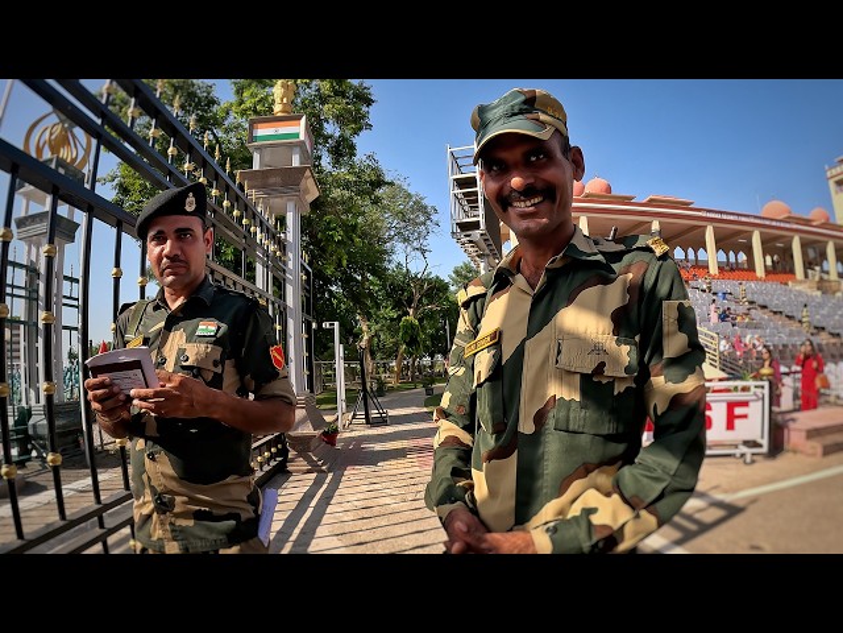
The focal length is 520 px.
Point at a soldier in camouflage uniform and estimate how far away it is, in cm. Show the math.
Pixel: (564, 365)
Edges: (544, 92), (572, 551)
Size in pixels = sqrt((572 - 544)^2 + (551 - 92)^2) = 460 px
True size: about 94.6 cm
Depth = focal length * true size / size in pixels = 520 * 94.6 / 460 = 106.9 cm
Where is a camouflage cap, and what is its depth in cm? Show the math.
Pixel: (518, 116)
Edges: (472, 124), (564, 108)
Size in pixels = sqrt((564 - 472)^2 + (124 - 108)^2) = 93 px
True size: about 19.2 cm
Depth = focal length * true size / size in pixels = 520 * 19.2 / 93 = 107.4 cm
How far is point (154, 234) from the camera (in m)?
1.377
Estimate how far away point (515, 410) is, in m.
1.105
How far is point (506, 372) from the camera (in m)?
1.130
